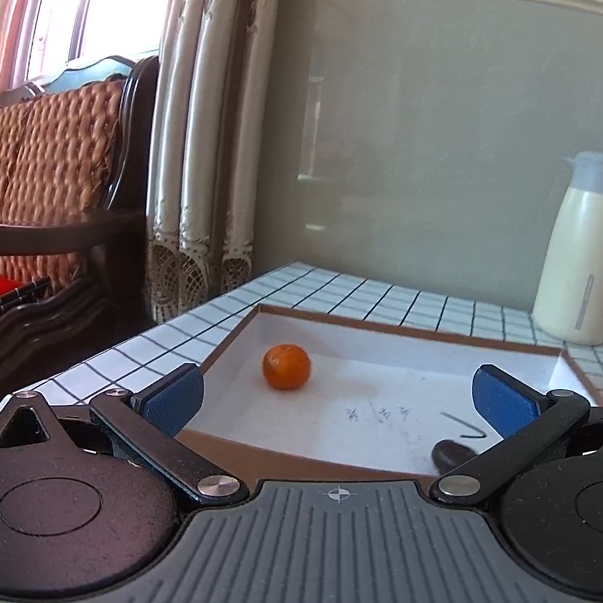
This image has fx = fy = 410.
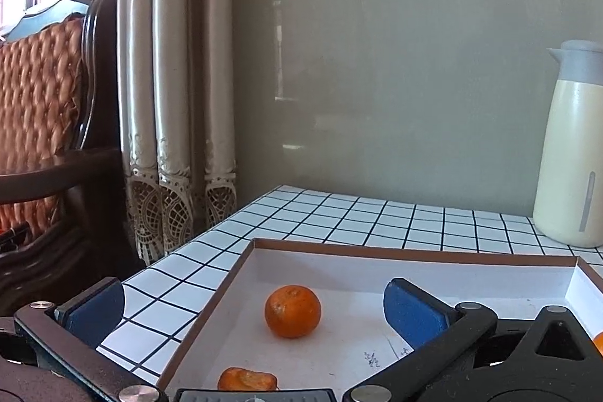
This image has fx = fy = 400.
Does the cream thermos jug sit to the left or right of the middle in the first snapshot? Right
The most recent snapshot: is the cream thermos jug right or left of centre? Right
